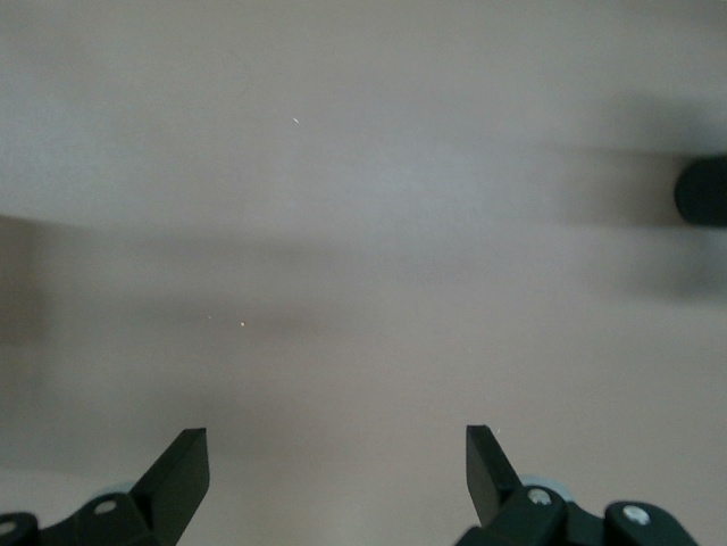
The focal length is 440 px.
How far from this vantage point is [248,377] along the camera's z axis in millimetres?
600

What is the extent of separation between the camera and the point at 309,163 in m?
0.564

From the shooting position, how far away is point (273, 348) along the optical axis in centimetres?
59.6

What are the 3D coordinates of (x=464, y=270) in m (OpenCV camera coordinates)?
(0.131, -0.006, 0.591)

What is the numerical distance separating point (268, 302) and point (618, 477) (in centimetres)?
57.0

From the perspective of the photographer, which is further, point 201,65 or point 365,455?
point 365,455

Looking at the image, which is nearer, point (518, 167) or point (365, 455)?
point (518, 167)

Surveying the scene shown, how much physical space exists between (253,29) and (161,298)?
362 mm

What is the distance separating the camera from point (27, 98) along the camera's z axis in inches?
21.22

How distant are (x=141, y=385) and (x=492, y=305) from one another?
0.492 m

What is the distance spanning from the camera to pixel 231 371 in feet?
1.964

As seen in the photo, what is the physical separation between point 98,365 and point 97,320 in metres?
0.063

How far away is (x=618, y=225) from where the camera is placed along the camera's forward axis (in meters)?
0.589

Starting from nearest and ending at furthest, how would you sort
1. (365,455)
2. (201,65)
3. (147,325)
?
(201,65)
(147,325)
(365,455)

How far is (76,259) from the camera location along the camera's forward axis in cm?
57.0

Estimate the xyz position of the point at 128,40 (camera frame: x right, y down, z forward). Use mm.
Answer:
(-291, -287, 534)

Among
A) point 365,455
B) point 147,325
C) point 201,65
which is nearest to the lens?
point 201,65

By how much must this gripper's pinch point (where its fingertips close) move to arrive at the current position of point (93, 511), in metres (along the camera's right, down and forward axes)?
(-0.053, -0.004, -0.062)

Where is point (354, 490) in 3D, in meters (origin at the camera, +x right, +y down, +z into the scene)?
(-0.016, 0.311, 0.631)

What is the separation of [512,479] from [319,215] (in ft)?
1.603

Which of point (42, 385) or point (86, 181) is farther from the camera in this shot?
point (42, 385)

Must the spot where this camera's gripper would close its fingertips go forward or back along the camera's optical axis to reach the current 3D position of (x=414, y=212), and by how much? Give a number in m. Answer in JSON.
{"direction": "forward", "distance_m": 0.414}

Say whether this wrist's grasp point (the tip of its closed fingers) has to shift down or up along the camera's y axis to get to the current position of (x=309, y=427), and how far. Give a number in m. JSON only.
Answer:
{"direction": "down", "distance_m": 0.153}

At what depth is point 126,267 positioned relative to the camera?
574 millimetres

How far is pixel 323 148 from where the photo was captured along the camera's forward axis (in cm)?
56.2

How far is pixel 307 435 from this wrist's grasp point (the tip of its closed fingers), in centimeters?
48.7

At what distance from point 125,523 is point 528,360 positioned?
58.9 centimetres
